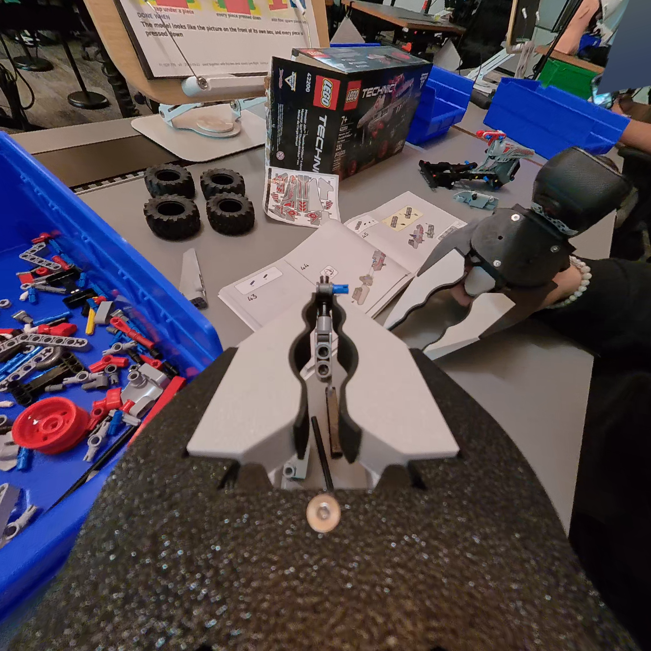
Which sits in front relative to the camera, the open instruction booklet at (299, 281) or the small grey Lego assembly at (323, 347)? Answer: I'd say the small grey Lego assembly.
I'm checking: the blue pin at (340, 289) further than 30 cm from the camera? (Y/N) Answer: N
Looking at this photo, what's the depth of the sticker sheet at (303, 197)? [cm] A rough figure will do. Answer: Estimated at 41 cm.
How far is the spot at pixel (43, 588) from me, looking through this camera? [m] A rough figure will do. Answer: Approximately 0.14 m.
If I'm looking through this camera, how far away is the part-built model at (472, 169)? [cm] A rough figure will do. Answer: 51 cm from the camera.
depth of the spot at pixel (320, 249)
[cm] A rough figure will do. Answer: About 33 cm from the camera.
